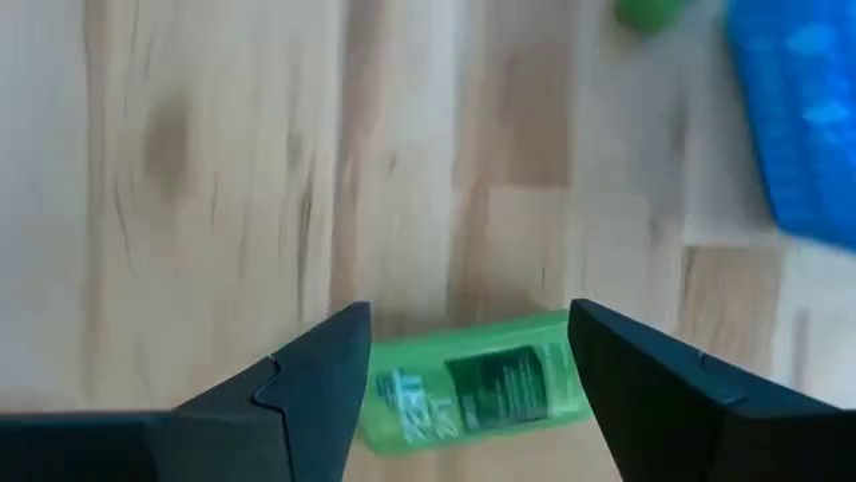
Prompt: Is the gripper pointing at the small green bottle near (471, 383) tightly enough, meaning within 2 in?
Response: Yes.

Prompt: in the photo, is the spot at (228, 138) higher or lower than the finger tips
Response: Higher.

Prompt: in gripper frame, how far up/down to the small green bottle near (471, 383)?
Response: 1.2 in down.

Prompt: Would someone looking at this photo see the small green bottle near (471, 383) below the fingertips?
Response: Yes.

